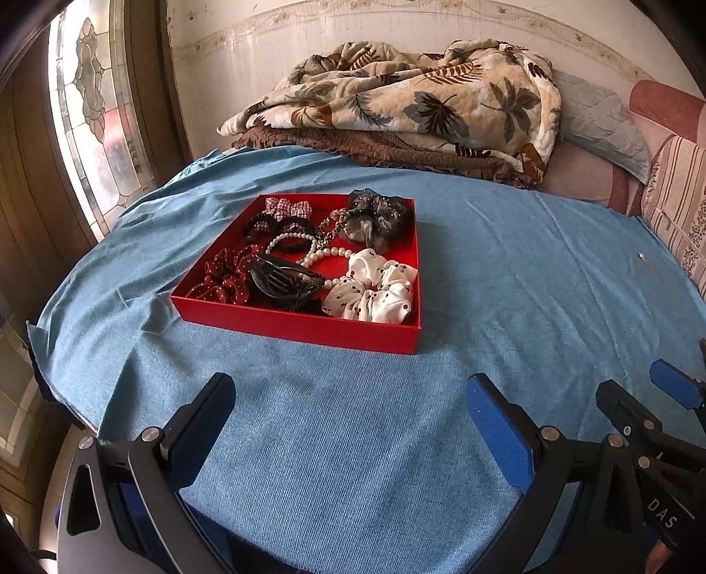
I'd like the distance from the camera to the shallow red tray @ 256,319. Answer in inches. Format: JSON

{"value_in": 8.9}

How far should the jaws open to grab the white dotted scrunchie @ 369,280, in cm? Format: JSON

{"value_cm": 6.8}

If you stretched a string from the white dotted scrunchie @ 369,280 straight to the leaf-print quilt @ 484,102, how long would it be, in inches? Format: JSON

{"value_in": 20.4}

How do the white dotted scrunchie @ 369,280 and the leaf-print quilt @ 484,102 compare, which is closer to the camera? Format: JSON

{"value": "white dotted scrunchie"}

